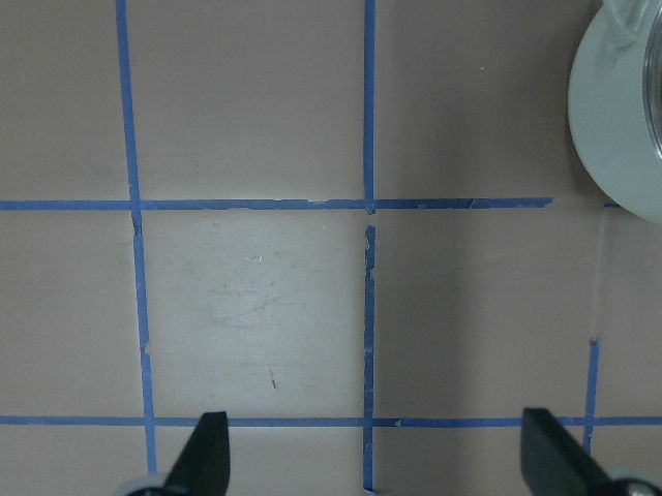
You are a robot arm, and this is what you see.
(1) Depth reading at the point at 295,398? No need to be exact.
Solution: Around 521mm.
(2) What's the distance from my viewpoint to the point at 452,103? No need to be exact.
Solution: Around 469mm.
(3) Report the depth value at the point at 500,133. No need to be exact.
Solution: Around 473mm.
(4) Where along the depth axis is the point at 380,131, counting from the camera? No need to be exact.
Solution: Around 474mm.
